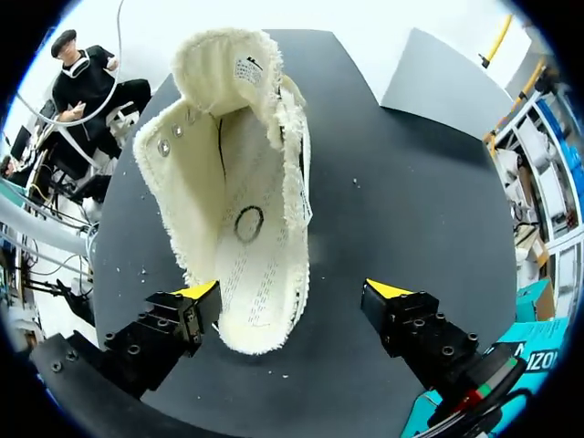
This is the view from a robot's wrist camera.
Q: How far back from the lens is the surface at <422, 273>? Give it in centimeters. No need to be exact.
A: It's 15 centimeters away.
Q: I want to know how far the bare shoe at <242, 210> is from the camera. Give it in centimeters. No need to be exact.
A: About 15 centimeters from the camera.
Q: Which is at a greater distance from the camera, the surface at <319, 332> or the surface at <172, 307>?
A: I think the surface at <319, 332>.
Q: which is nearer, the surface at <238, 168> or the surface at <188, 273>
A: The surface at <188, 273>, I think.
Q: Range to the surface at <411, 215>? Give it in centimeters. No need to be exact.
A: The depth is 17 centimeters.
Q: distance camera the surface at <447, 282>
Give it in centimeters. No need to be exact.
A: 15 centimeters or so.
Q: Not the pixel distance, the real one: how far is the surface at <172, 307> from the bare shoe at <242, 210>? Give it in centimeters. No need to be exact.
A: It comes to 10 centimeters.
